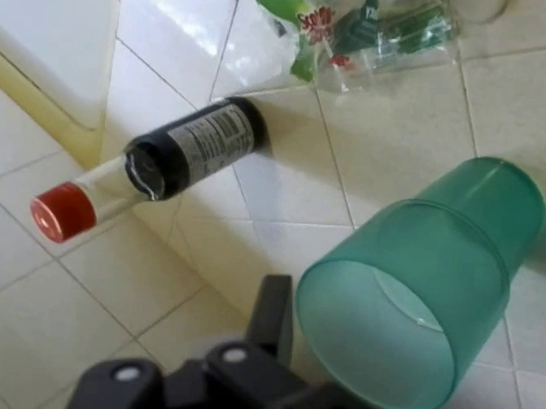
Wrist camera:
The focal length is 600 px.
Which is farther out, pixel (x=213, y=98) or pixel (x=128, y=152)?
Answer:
pixel (x=213, y=98)
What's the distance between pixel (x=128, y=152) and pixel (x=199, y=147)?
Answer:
approx. 4.6cm
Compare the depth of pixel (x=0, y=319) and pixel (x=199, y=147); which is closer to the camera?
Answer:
pixel (x=199, y=147)
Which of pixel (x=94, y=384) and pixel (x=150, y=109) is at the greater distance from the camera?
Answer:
pixel (x=150, y=109)
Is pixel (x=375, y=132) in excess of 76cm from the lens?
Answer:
no
